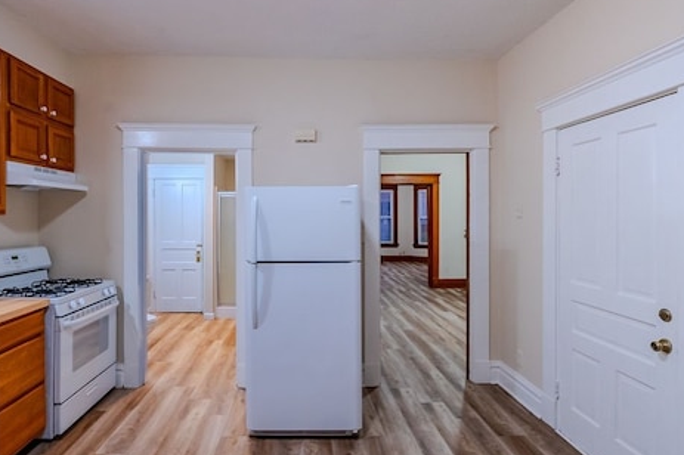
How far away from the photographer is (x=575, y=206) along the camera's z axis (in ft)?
8.97

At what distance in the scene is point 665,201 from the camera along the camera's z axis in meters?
2.09

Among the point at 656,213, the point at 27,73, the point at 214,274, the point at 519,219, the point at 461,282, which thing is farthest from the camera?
the point at 461,282

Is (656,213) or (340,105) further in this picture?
(340,105)

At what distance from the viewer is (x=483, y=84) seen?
3706 mm

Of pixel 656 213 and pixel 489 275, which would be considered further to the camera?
pixel 489 275

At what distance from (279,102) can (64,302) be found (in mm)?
2157

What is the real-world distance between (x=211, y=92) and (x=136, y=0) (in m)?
1.00

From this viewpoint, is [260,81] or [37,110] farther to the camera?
[260,81]

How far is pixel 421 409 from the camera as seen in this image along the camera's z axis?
3195 mm

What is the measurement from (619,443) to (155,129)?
3.67m

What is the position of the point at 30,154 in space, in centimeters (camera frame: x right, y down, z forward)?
(-209, -49, 272)

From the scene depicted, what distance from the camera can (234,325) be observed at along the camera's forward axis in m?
5.40

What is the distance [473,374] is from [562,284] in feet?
4.20

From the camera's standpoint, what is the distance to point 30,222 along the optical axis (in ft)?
10.5

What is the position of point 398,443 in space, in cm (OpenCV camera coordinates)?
(34, 134, 272)

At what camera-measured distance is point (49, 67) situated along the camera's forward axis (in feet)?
9.99

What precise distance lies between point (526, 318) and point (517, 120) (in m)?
1.51

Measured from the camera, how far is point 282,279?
2.71 meters

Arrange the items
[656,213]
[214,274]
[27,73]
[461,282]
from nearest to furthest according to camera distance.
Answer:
[656,213]
[27,73]
[214,274]
[461,282]

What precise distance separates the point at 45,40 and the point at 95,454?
9.37ft

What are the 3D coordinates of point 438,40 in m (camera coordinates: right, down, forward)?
(0.71, -1.40, 3.26)

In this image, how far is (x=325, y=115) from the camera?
3568mm
